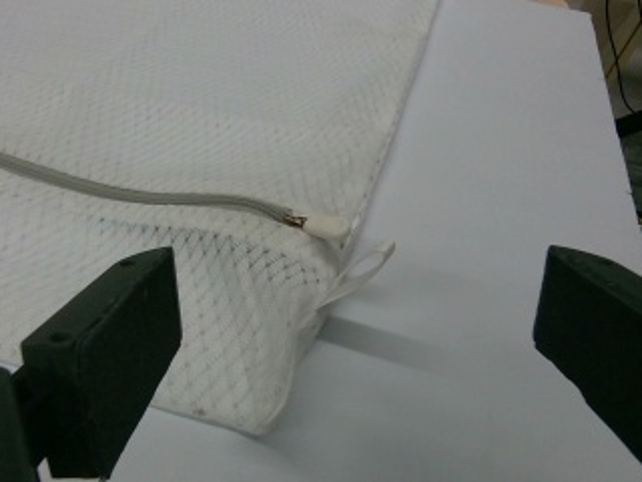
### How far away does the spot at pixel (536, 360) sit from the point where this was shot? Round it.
0.16 meters

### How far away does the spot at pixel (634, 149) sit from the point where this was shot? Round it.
1.24 meters

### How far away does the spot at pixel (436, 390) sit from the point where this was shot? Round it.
0.15 meters

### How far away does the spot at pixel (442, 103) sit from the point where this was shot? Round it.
0.27 meters

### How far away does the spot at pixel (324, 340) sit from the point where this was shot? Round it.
0.16 meters

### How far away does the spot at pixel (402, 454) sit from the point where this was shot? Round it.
0.14 meters

